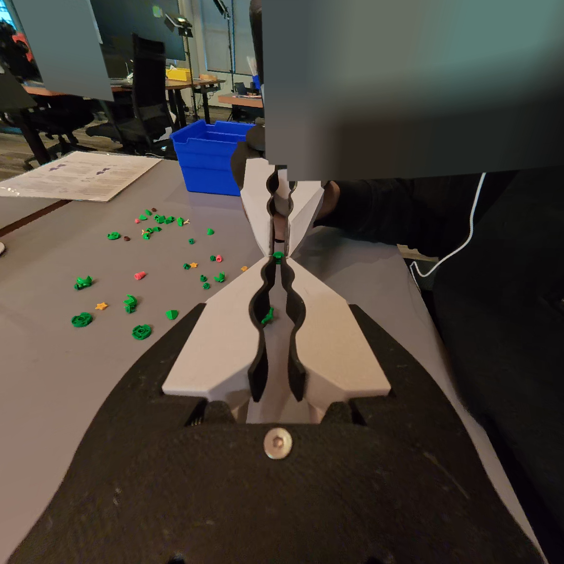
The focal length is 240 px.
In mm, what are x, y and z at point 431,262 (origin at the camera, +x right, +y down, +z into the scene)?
(255, -34, 404)

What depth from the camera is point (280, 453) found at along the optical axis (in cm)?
5.4

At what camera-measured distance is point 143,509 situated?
41mm

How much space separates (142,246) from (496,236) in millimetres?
423

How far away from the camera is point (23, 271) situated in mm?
282

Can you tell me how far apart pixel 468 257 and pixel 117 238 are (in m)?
0.455

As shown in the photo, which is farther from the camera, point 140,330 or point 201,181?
point 201,181

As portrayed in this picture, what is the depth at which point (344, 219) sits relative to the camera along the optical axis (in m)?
0.357

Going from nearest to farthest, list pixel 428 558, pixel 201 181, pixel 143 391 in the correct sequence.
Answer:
1. pixel 428 558
2. pixel 143 391
3. pixel 201 181

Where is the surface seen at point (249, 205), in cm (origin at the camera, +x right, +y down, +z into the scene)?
(-2.4, -5.6, 17.3)

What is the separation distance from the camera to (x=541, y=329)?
0.184 m

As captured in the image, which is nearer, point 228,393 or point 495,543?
point 495,543

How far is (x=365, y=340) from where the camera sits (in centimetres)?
8.0

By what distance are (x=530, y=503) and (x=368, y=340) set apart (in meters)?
0.210

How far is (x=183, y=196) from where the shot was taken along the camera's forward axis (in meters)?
0.480

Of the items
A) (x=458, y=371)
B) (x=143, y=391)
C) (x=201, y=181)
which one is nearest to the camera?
(x=143, y=391)

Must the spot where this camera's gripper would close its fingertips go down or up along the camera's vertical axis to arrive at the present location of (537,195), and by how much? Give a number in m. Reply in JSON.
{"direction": "up", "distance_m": 0.061}

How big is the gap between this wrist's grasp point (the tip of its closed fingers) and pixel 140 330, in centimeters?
17.2

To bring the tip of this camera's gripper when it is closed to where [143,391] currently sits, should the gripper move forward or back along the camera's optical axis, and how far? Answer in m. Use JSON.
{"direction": "back", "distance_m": 0.089}

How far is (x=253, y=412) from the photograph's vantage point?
0.619 ft

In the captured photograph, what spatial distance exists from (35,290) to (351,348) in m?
0.349

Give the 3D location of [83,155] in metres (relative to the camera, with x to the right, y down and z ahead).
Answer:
(-0.506, -0.322, 0.604)

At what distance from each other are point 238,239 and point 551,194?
34.3 centimetres

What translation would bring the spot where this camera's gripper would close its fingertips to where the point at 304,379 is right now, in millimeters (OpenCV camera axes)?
(7, 43, -82)

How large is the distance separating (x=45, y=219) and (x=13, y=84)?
0.558ft

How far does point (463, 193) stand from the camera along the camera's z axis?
12.28 inches

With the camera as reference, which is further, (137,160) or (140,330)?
(137,160)
